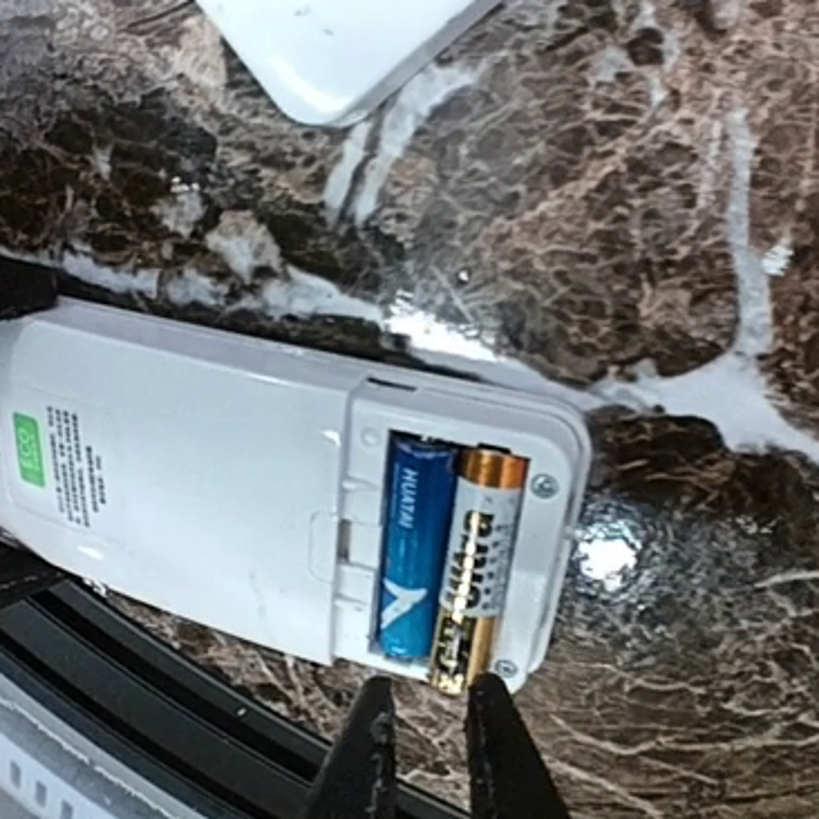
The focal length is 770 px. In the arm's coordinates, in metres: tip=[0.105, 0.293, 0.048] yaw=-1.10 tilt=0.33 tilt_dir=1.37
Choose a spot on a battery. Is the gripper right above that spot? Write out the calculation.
Battery: pixel (491, 473)
Spot straight below the gripper: (467, 615)
Offset right in the picture ≈ 0.002 m
Offset up in the picture ≈ 0.025 m
Picture right, in the arm's axes = (cos(yaw), sin(yaw)) = (cos(-1.10), sin(-1.10)) = (0.454, -0.891)
Picture up, in the arm's axes = (-sin(yaw), cos(yaw)) = (0.891, 0.454)
Move = offset right * picture right + offset up * picture up = 0.002 * (0.454, -0.891) + 0.025 * (0.891, 0.454) = (0.023, 0.010) m
Target = tip + move = (0.105, 0.293) + (0.023, 0.010) = (0.128, 0.303) m
Length of the move = sqrt(0.023^2 + 0.010^2) = 0.025 m
Lined up (within 0.02 m)? 0.025 >= 0.02, so no
